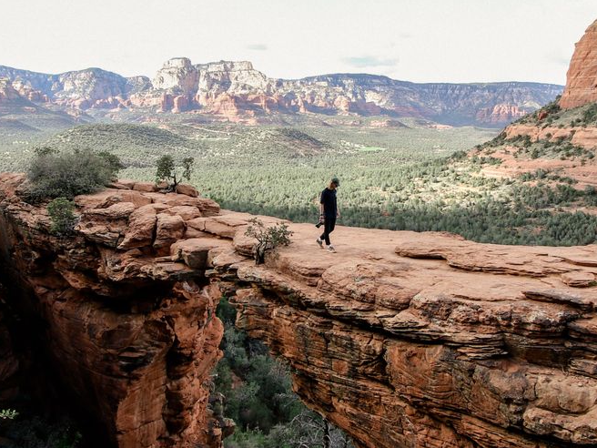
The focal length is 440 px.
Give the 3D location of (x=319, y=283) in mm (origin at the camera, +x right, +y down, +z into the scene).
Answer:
(401, 1117, 8133)

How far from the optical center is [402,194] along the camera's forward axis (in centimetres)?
4581

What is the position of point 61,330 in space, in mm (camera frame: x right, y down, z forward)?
(-7668, 3453, 14312)

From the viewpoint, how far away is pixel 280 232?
9.80m

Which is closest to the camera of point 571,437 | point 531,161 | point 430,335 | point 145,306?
point 571,437

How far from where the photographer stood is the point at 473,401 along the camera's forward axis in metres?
6.32

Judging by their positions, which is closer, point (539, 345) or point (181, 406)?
point (539, 345)

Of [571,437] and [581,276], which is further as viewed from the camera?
[581,276]

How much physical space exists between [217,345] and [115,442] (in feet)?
14.9

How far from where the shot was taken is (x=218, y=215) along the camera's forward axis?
43.5 feet

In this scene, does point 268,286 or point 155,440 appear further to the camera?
point 155,440

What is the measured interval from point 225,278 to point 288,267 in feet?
4.97

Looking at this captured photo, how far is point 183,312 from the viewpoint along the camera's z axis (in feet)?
45.7

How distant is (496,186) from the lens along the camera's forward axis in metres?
41.1

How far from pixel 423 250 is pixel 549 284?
2600 millimetres

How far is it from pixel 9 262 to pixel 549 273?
56.6ft

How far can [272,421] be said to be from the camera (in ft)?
82.8

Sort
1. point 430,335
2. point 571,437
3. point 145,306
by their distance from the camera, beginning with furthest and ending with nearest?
point 145,306
point 430,335
point 571,437

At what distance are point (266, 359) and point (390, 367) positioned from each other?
74.4 feet

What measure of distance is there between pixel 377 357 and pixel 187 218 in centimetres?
701

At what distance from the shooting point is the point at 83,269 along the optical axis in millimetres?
13038

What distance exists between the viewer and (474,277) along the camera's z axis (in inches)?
298

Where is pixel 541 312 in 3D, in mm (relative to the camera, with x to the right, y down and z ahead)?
(3360, 1235, 5987)
